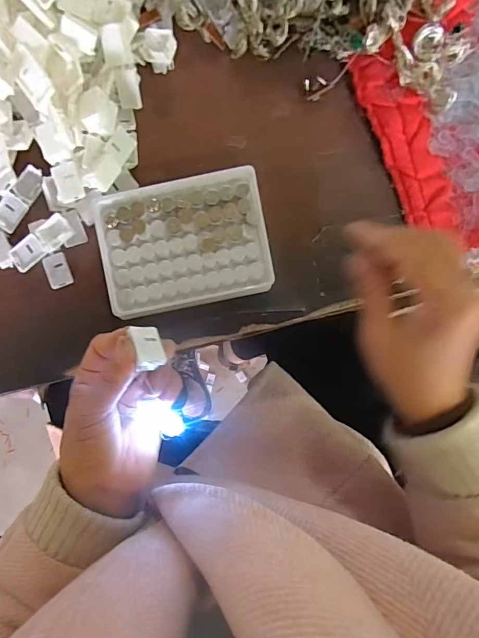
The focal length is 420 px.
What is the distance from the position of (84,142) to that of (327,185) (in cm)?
20.1

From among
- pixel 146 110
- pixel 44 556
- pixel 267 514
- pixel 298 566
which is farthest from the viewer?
pixel 146 110

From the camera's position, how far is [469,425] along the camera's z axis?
29.0 cm

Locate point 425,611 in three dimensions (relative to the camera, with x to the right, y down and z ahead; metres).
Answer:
(0.086, 0.137, 0.188)

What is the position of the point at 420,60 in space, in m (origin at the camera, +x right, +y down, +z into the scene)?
(0.138, -0.198, 0.386)

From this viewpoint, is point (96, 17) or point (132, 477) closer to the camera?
point (132, 477)

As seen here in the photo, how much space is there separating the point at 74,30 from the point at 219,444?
1.147 feet

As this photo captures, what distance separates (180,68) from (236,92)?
0.052m

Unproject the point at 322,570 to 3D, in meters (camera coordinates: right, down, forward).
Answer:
(0.040, 0.124, 0.194)

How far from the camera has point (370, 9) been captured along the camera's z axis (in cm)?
38.4

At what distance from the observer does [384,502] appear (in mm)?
391

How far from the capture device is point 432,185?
38.3cm

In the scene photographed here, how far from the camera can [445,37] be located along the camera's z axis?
386 millimetres

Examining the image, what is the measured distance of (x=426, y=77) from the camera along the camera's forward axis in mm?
386

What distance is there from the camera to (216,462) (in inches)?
15.47

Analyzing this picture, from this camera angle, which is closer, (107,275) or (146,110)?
(107,275)

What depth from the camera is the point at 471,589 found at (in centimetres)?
19.2

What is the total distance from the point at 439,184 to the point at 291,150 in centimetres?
12.3

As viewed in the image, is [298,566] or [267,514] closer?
[298,566]

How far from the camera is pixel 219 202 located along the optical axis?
344mm

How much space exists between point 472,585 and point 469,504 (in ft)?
0.356

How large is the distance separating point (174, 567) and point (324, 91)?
0.380 meters

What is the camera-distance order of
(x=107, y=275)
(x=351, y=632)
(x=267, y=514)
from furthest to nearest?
(x=107, y=275) > (x=267, y=514) > (x=351, y=632)
